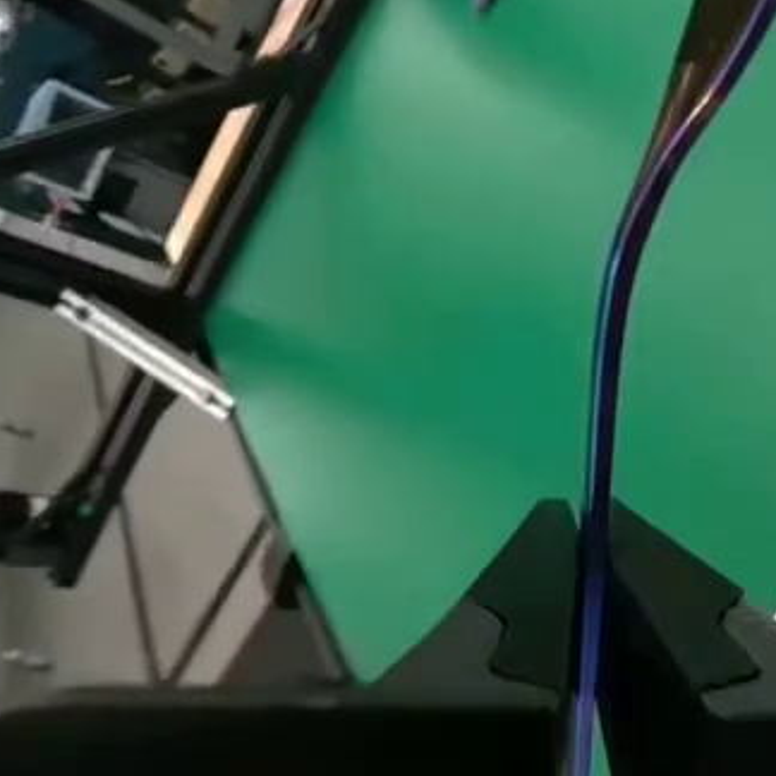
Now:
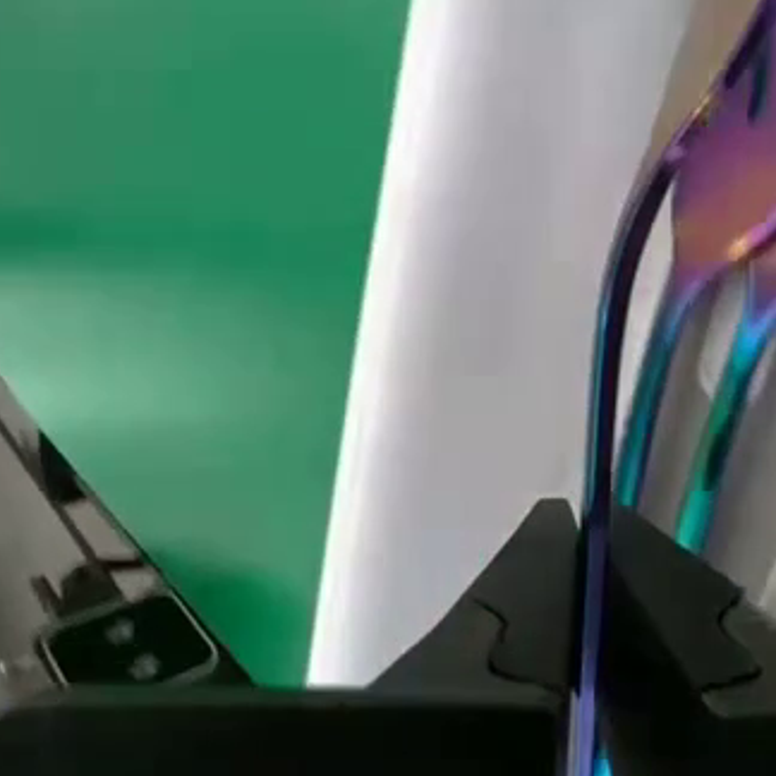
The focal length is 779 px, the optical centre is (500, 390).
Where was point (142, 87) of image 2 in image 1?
[501, 375]
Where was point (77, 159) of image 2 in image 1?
[420, 386]
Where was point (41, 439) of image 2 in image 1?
[289, 556]
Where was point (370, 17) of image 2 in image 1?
[707, 442]
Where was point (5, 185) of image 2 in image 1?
[341, 365]
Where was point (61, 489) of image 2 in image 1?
[282, 597]
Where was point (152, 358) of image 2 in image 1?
[430, 554]
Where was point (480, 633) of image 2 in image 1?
on the gripper
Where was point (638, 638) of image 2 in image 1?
on the gripper
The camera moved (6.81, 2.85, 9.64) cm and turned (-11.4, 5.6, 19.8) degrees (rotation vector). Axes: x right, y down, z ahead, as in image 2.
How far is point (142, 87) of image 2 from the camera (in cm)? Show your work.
Same point in image 1: (501, 375)
Lens distortion: small
Corrected for the turn = (501, 375) rotated by (11.4, -5.6, -19.8) degrees = (393, 234)
Shift in x = 393 − 142 = 251 px
Pixels from centre = 393 − 500 = -107 px
Depth = (focal length × move right − pixels from centre × move ahead) ÷ shift = (779 × 6.81 − (-107) × 9.64) ÷ 251 = (5304.99 − (-1031.48)) ÷ 251 = 6336.47 ÷ 251 = 25.2 cm
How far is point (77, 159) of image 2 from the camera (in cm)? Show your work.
Same point in image 1: (420, 386)
Lens distortion: small
Corrected for the turn = (420, 386) rotated by (11.4, -5.6, -19.8) degrees = (318, 273)
Shift in x = 318 − 77 = 241 px
Pixels from centre = 318 − 500 = -182 px
Depth = (focal length × move right − pixels from centre × move ahead) ÷ shift = (779 × 6.81 − (-182) × 9.64) ÷ 241 = (5304.99 − (-1754.48)) ÷ 241 = 7059.47 ÷ 241 = 29.3 cm
